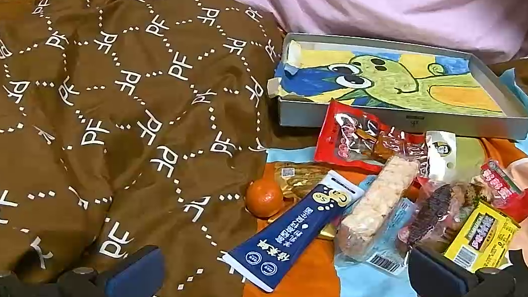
If the small orange fruit at (264,199) were stacked directly on top of the pale rice bar at (376,206), which way would the small orange fruit at (264,199) have to shift sideways in the image: right or left?

right

Compared with the dark blue tube pack, does the red packet at (358,143) have more room between it and the photo's top edge?

no

